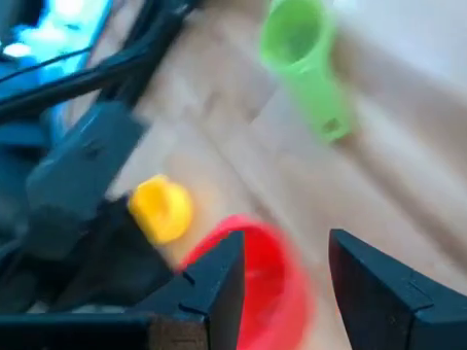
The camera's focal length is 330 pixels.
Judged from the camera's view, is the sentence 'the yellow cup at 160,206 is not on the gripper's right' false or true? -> true
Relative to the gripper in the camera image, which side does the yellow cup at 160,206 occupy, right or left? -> left
